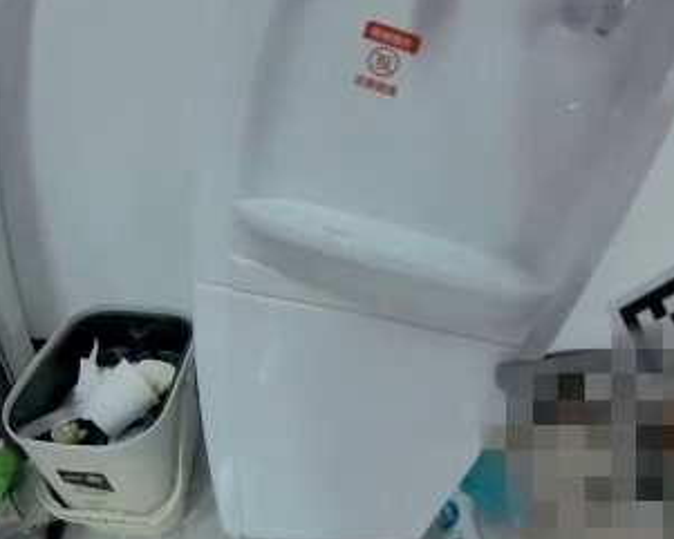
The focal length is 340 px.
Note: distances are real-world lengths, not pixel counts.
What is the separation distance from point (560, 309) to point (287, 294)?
0.704 ft

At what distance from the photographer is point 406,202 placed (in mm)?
237

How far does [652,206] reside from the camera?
1.512 ft

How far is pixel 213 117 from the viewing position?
7.94 inches

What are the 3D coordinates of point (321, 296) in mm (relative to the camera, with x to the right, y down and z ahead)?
(-10, 17, 228)

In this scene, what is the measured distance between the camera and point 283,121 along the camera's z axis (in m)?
0.217

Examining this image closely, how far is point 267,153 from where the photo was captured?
220mm

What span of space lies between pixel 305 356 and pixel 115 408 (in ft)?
0.833

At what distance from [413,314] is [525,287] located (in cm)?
8.8

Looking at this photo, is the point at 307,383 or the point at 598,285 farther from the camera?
the point at 598,285

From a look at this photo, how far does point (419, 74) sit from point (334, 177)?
8.3 centimetres

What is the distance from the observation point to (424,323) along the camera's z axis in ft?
0.782

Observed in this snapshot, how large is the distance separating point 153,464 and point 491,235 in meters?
0.389

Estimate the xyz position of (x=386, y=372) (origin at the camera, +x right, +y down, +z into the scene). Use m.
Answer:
(0.039, 0.084, 0.269)

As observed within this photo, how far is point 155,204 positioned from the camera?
0.469 meters

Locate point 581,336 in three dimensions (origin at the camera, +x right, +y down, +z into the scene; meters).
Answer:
(0.493, 0.109, 0.571)

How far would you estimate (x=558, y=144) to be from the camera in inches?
8.38

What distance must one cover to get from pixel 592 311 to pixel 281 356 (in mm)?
612

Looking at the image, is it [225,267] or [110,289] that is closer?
[225,267]

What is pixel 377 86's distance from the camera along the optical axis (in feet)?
0.700

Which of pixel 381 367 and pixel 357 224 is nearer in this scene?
pixel 357 224
